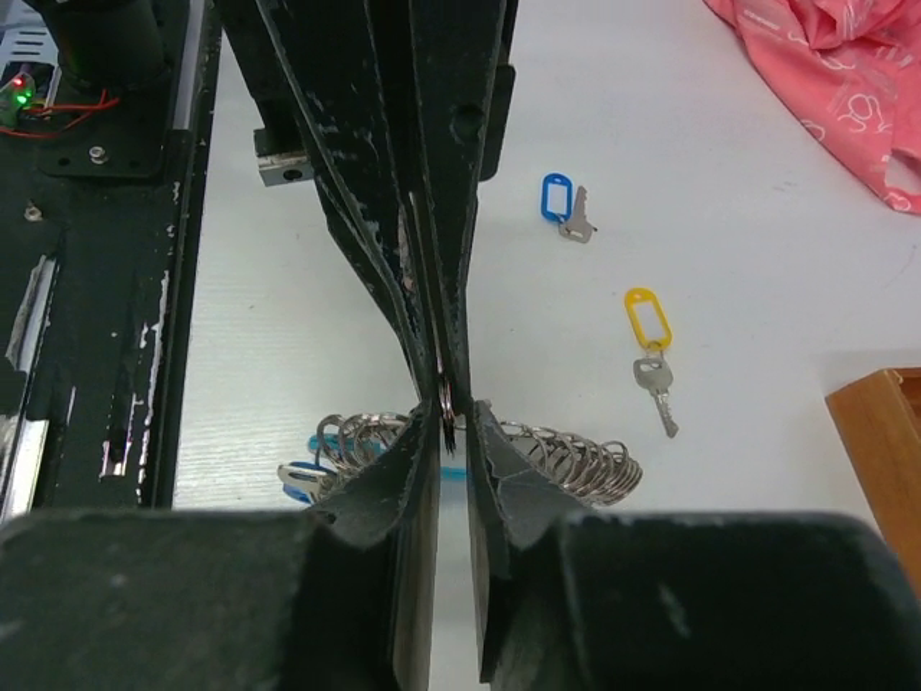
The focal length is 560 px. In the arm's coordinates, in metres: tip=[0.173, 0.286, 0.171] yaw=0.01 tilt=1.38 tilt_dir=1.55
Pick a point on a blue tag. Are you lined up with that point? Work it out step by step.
Blue tag: pixel (554, 208)
Spot straight below the gripper: (449, 418)
Offset right in the image ≈ 0.101 m
Offset up in the image ≈ 0.223 m
Image right, in the arm's axes = (cos(yaw), sin(yaw)) = (cos(0.01), sin(0.01)) = (1.000, 0.010)
Image up, in the arm's axes = (-sin(yaw), cos(yaw)) = (-0.010, 1.000)
Move = offset right × image right + offset up × image up = 0.101 × (1.000, 0.010) + 0.223 × (-0.010, 1.000) = (0.099, 0.224) m
Target = tip + move = (0.173, 0.286) + (0.099, 0.224) = (0.272, 0.510) m
Length of the move = √(0.099² + 0.224²) = 0.245 m
Lined up (within 0.02 m)? 0.245 ≥ 0.02, so no
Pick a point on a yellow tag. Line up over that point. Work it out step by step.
Yellow tag: pixel (643, 310)
Spot straight below the gripper: (449, 418)
Offset right in the image ≈ 0.158 m
Offset up in the image ≈ 0.144 m
Image right, in the arm's axes = (cos(yaw), sin(yaw)) = (cos(0.01), sin(0.01)) = (1.000, 0.010)
Image up, in the arm's axes = (-sin(yaw), cos(yaw)) = (-0.010, 1.000)
Move = offset right × image right + offset up × image up = 0.158 × (1.000, 0.010) + 0.144 × (-0.010, 1.000) = (0.157, 0.146) m
Target = tip + move = (0.173, 0.286) + (0.157, 0.146) = (0.330, 0.432) m
Length of the move = √(0.157² + 0.146²) = 0.214 m
Lined up before the move (within 0.02 m)? 0.214 ≥ 0.02, so no
